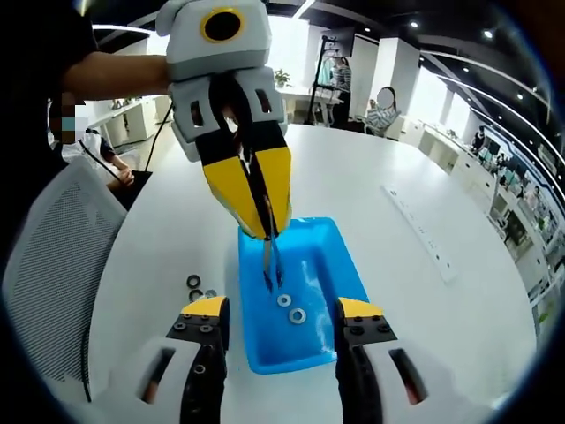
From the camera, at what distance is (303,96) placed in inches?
71.67

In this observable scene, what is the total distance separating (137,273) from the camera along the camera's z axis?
19.5 cm

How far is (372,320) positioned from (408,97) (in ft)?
15.793

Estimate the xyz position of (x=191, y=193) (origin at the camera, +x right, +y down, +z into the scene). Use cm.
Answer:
(-18.0, -4.3, 33.0)

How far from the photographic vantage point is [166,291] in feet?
0.622

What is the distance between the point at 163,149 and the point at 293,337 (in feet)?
9.084

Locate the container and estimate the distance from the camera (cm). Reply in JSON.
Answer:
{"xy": [330, 255], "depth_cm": 23.5}

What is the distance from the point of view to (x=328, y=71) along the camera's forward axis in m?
1.362

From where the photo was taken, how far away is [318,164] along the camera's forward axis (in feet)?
1.524

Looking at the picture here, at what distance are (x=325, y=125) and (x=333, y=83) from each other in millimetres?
683

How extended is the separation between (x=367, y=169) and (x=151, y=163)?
2352mm

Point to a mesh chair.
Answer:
(54, 265)

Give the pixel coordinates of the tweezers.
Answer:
(276, 261)

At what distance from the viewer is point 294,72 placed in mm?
2887

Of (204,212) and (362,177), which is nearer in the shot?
(204,212)

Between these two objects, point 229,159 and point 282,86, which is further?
point 282,86

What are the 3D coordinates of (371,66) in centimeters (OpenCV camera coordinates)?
(190.5, -324.6, 273.0)

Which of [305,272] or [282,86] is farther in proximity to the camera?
[282,86]

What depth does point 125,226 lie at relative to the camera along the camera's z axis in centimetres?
24.9

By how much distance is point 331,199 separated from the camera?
1.183 ft
